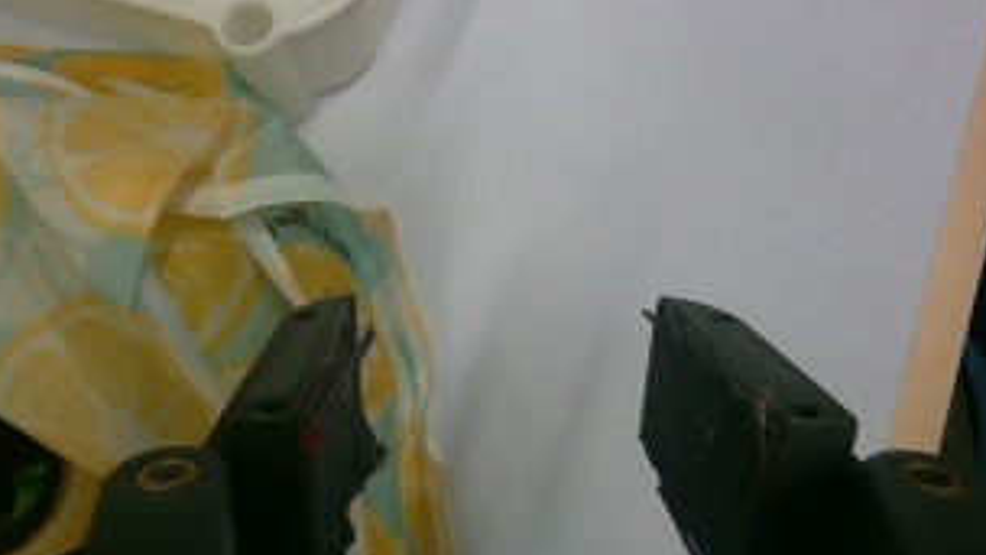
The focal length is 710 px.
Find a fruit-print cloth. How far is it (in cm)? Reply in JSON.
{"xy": [47, 215], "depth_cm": 12.1}
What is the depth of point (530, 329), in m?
0.191
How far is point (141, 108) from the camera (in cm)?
13.6
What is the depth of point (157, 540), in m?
0.061
